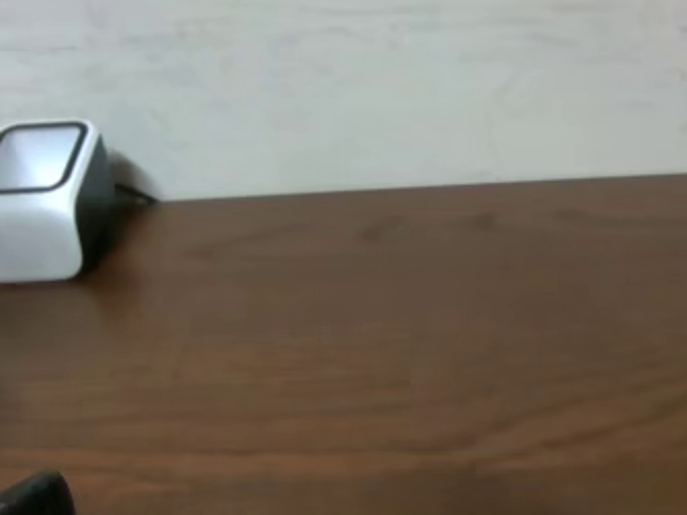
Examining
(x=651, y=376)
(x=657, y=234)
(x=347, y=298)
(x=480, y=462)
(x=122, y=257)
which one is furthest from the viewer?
(x=122, y=257)

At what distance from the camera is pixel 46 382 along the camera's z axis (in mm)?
397

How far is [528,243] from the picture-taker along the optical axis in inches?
19.29

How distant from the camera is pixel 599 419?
32.4 centimetres

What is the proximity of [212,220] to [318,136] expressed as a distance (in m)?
0.114

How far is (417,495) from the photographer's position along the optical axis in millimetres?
295

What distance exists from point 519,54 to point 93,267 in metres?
0.373

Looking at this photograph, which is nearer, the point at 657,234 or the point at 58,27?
the point at 657,234

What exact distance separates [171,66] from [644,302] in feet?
1.322

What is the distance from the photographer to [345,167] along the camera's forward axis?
0.588 metres

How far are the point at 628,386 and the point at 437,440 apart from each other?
110mm

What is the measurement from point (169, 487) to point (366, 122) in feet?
1.150

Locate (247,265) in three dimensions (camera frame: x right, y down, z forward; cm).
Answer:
(-6.9, 0.7, 49.7)

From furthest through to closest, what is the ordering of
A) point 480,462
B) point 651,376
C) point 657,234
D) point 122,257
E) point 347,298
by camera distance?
point 122,257
point 657,234
point 347,298
point 651,376
point 480,462

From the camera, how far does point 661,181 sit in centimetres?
56.6

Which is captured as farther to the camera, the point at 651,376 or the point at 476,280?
the point at 476,280

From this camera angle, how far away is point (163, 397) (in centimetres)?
37.5

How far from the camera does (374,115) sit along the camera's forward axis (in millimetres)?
566

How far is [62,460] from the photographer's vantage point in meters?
0.339

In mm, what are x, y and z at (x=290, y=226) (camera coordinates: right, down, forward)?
(-41, -24, 550)

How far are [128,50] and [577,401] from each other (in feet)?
1.420

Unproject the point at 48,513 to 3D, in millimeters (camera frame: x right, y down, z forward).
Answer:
(-38, 34, 89)

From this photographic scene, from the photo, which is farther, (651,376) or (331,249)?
(331,249)
